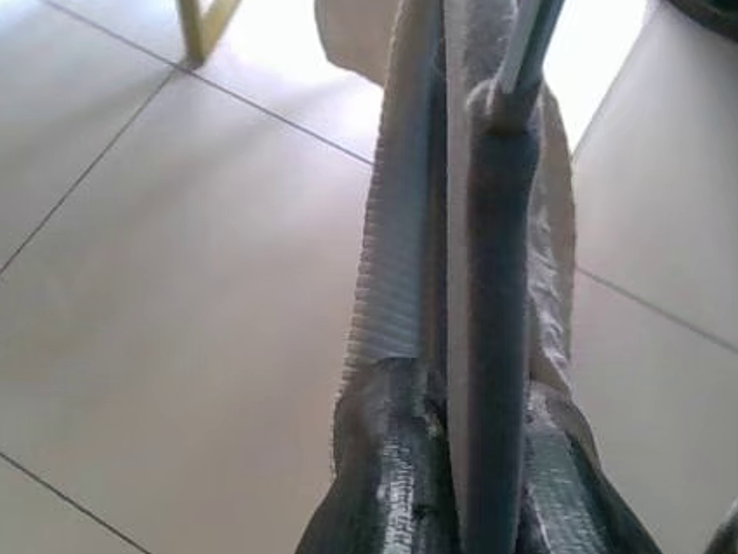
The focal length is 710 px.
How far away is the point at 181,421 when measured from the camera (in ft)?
2.690

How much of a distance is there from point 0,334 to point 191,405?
26.0 cm

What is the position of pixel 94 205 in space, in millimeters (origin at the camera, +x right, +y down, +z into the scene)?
(-360, -92, 936)

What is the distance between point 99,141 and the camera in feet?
3.209

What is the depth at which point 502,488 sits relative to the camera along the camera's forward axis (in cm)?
5.9

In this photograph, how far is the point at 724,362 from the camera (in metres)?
0.856

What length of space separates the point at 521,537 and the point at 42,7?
3.999ft

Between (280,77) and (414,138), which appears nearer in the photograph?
(414,138)

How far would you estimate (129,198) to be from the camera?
939mm

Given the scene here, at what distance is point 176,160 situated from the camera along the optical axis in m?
0.963

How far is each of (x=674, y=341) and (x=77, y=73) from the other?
0.897 metres

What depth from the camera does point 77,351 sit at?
2.809 feet

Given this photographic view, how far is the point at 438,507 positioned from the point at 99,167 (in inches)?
38.78

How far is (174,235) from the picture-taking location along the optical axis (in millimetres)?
915

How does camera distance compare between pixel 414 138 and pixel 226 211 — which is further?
pixel 226 211

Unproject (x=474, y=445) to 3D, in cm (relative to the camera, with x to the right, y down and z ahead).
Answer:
(0.9, 1.5, 5.9)

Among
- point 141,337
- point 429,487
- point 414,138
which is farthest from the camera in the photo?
point 141,337
